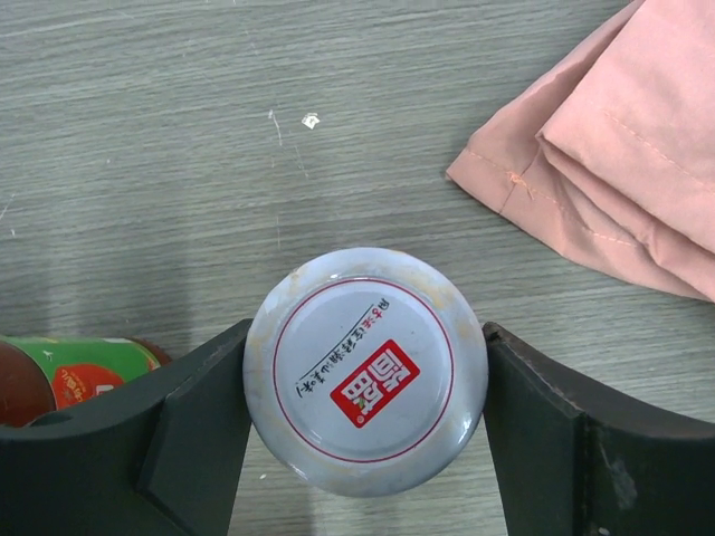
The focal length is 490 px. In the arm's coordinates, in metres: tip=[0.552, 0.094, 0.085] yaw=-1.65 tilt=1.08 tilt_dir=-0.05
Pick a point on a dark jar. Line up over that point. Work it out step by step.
Dark jar: at (365, 385)
Going straight down, the gripper lands at: (365, 332)
Offset right in the picture: about 0.003 m
Offset up in the picture: about -0.015 m
Picture right, in the arm's axes = (cos(yaw), sin(yaw)) = (cos(-1.65), sin(-1.65)) = (-0.079, -0.997)
Picture up, in the arm's axes = (-sin(yaw), cos(yaw)) = (0.997, -0.079)
Move = offset right * picture right + offset up * picture up = 0.003 * (-0.079, -0.997) + (-0.015) * (0.997, -0.079) = (-0.015, -0.002) m
Goal = tip + move = (0.552, 0.094) + (-0.015, -0.002) = (0.537, 0.092) m
Length of the move = sqrt((-0.015)^2 + (-0.002)^2) = 0.015 m
Lined up before the move (within 0.02 m)? 0.015 < 0.02, so yes
